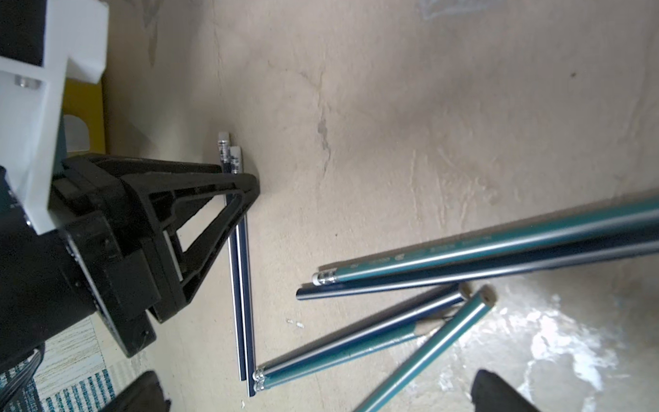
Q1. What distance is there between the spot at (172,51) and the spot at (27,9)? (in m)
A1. 0.136

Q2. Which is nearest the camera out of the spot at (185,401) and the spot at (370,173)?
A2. spot at (370,173)

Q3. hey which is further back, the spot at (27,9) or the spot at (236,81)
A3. spot at (236,81)

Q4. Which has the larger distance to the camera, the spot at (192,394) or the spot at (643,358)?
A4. spot at (192,394)

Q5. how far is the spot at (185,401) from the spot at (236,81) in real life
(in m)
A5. 0.351

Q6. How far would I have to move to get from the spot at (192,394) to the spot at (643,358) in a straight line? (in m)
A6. 0.388

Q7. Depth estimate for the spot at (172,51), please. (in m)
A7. 0.242

